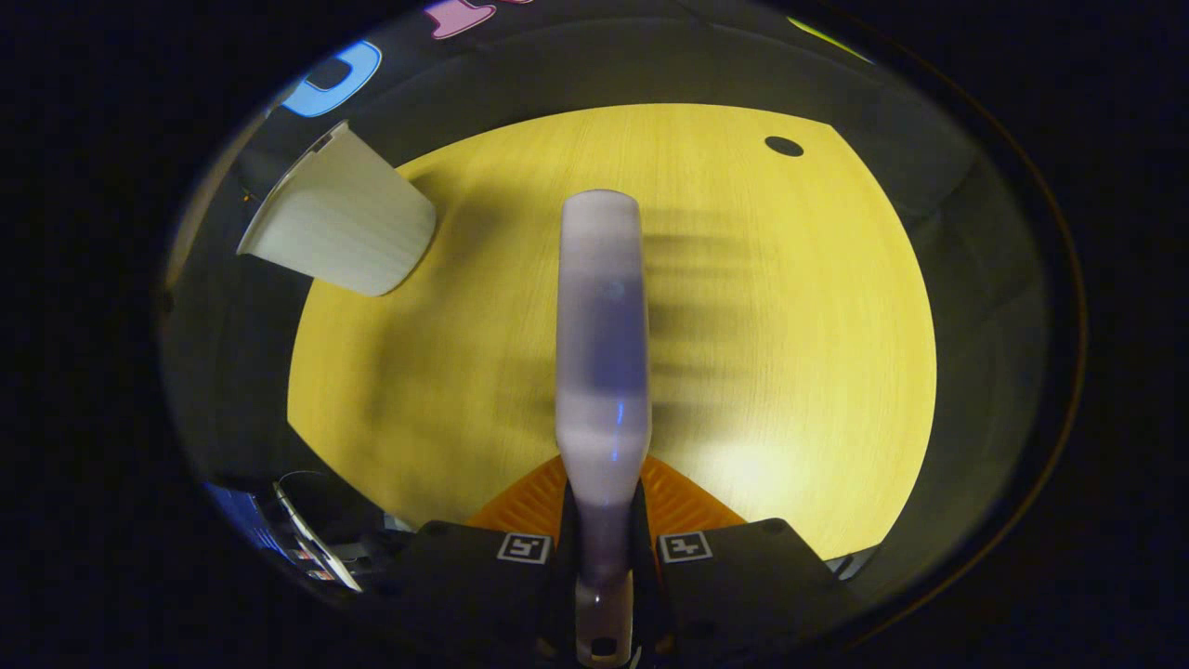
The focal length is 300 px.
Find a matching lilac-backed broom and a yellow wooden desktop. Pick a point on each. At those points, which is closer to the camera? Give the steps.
Matching lilac-backed broom: pixel (602, 325), depth ≈ 10.0 cm
Yellow wooden desktop: pixel (799, 307), depth ≈ 14.9 cm
Comparison: 10.0 < 14.9
Closer to the camera: matching lilac-backed broom
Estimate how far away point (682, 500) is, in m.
0.093
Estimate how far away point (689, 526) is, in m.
0.077
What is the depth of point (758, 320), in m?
0.155
